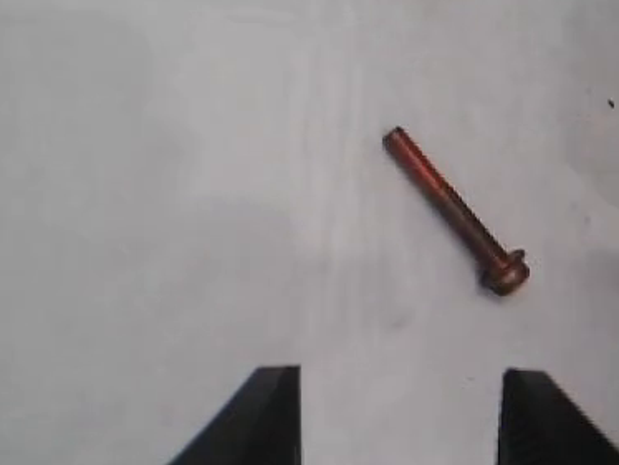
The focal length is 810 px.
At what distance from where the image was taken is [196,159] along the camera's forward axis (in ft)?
0.866

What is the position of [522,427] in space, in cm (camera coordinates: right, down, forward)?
(2.6, 2.4, 10.1)

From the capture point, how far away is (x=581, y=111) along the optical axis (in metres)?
0.339

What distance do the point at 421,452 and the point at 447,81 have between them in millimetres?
139

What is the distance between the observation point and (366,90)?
0.297 meters

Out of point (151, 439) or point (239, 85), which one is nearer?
point (151, 439)

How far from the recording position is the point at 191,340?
0.817ft

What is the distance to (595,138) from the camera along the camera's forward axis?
0.339m

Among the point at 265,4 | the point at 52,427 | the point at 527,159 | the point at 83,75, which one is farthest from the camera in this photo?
the point at 527,159

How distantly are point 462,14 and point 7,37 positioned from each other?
6.70 inches

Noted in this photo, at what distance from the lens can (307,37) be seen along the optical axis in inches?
11.51

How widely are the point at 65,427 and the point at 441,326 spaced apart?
125 mm

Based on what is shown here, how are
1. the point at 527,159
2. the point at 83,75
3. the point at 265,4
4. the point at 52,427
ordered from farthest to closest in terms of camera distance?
the point at 527,159 > the point at 265,4 > the point at 83,75 > the point at 52,427

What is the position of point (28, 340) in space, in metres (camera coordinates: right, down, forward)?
(-0.075, 0.029, 0.232)

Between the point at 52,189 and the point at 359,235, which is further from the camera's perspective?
the point at 359,235

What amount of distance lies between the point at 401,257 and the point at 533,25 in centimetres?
12.9

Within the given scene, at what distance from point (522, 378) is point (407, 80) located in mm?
211

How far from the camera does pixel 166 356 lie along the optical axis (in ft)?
0.803

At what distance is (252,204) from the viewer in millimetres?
268

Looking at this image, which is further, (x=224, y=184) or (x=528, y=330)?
(x=528, y=330)

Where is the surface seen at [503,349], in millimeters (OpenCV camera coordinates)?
(71, 43, 293)

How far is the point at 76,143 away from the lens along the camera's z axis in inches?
9.86

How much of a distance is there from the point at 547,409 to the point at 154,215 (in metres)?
0.174
